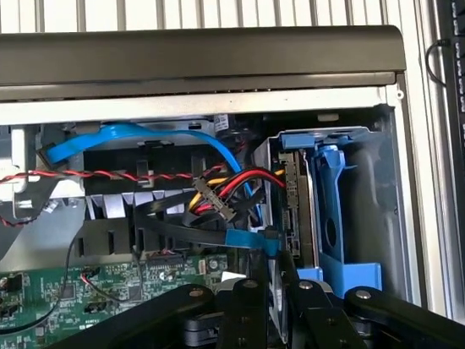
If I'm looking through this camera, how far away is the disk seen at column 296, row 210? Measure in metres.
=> 0.187
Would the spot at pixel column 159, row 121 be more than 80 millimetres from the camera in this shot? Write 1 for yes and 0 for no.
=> 1
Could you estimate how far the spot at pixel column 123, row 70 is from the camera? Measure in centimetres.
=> 16.5
